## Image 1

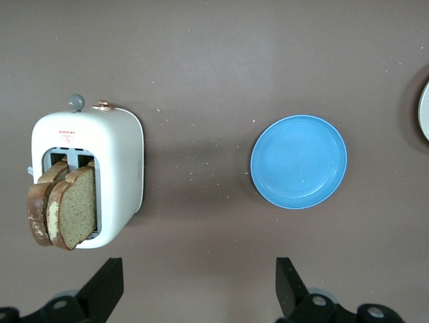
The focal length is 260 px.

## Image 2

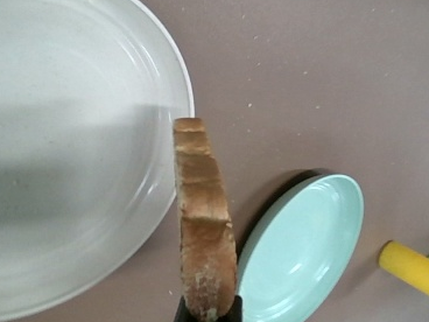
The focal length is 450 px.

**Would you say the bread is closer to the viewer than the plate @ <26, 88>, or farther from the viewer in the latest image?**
closer

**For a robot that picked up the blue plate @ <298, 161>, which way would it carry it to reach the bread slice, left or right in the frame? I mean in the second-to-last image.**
left

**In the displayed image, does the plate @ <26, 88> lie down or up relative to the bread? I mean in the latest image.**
up

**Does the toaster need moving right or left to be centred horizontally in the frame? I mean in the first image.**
right

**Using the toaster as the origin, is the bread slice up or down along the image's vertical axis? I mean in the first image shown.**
down

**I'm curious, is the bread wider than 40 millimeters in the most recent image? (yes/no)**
no

